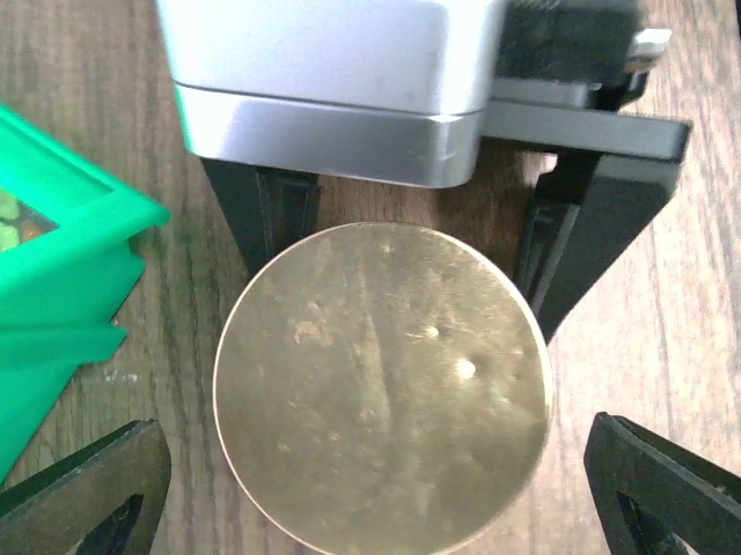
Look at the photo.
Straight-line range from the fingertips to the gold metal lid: 1.7 cm.
